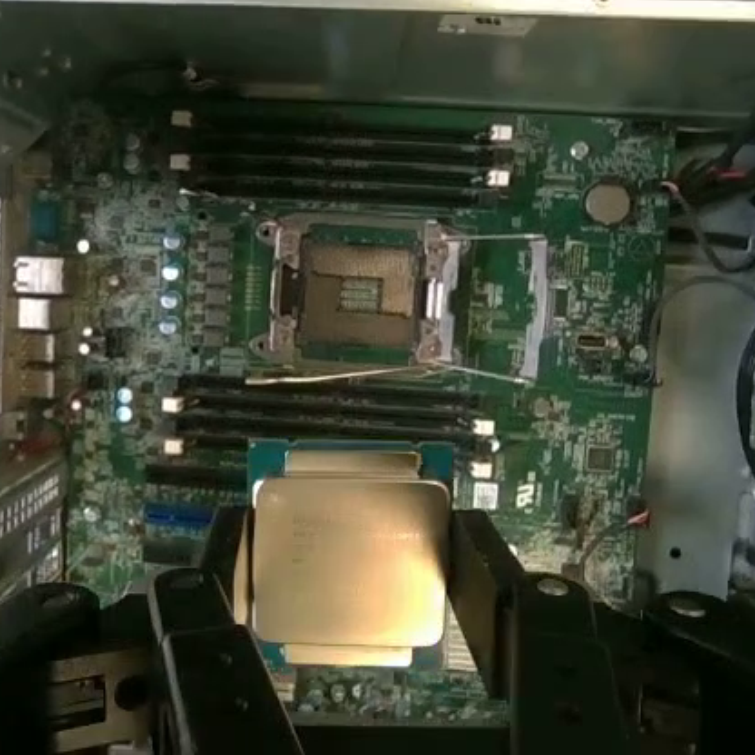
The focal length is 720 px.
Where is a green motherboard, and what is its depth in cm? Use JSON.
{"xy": [443, 265], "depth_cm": 34.0}
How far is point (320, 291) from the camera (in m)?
0.351
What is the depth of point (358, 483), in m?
0.136
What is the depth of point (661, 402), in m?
0.356
